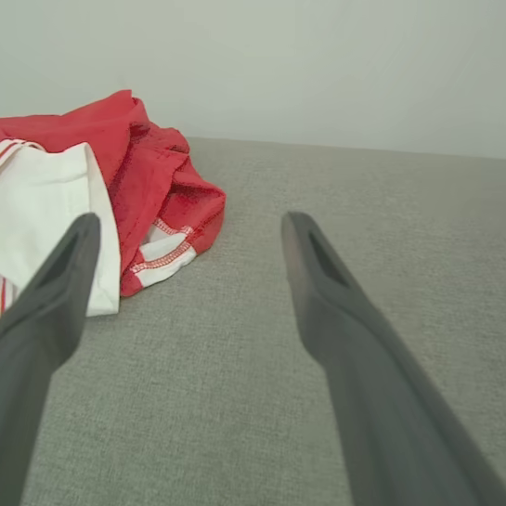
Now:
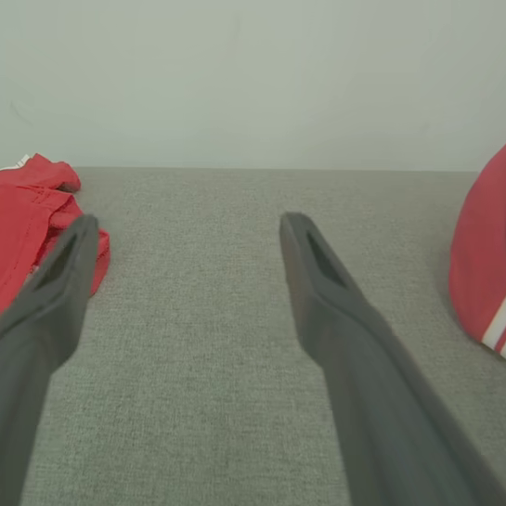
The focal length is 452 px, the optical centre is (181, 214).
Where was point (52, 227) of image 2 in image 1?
[173, 183]
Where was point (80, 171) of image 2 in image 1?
[188, 139]
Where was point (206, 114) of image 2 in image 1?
[310, 92]
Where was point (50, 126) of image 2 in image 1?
[155, 97]
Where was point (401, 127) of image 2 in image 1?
out of view
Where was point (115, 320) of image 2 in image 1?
[231, 273]
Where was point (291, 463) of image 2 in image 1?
hidden
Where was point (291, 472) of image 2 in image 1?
hidden
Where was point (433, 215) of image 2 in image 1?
out of view
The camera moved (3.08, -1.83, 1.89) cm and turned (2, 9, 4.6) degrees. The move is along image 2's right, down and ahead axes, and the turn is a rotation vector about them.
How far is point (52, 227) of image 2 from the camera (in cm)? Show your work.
Same point in image 1: (173, 183)
Lens distortion: small
Without the rotation = (173, 183) rotated by (-2, -9, -4.6) degrees = (99, 202)
Parallax in x = 99 - 52 = 47 px
Pixels from centre = 99 - 181 = -82 px
Depth = (focal length * move right - pixels from centre * move ahead) / parallax = (452 * 3.08 - (-82) * 1.89) / 47 = (1392.16 - (-154.98)) / 47 = 1547.14 / 47 = 32.9 cm
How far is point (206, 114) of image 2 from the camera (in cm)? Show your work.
Same point in image 1: (310, 92)
Lens distortion: small
Without the rotation = (310, 92) rotated by (-2, -9, -4.6) degrees = (226, 105)
Parallax in x = 226 - 206 = 20 px
Pixels from centre = 226 - 181 = 45 px
Depth = (focal length * move right - pixels from centre * move ahead) / parallax = (452 * 3.08 - 45 * 1.89) / 20 = (1392.16 - 85.05) / 20 = 1307.11 / 20 = 65.4 cm
